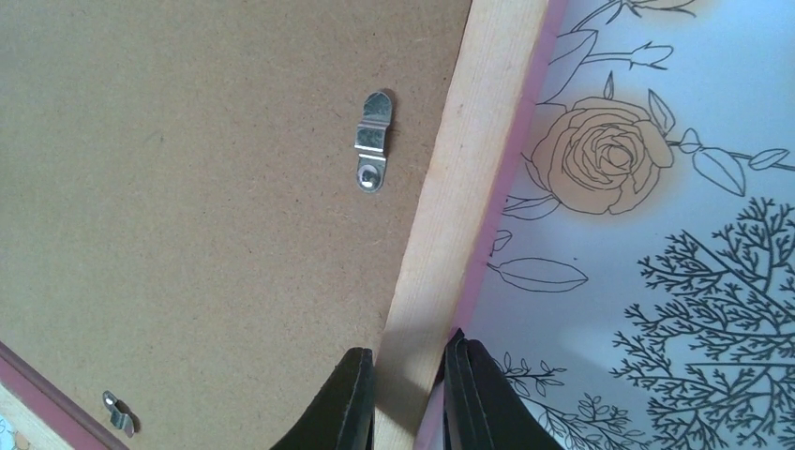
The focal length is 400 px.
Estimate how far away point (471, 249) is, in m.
0.09
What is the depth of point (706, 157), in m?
0.08
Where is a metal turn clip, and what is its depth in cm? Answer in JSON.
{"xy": [376, 116], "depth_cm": 11.4}
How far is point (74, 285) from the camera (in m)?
0.19
